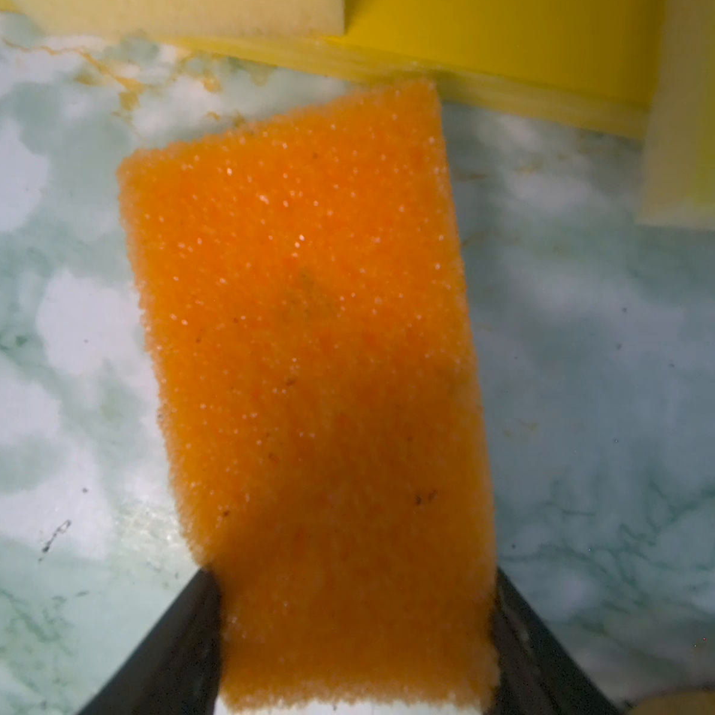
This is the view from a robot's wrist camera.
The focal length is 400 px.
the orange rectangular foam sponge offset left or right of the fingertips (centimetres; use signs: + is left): 0.9
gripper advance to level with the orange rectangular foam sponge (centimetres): 1.8
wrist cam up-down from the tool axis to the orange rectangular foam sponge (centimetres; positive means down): -7.3
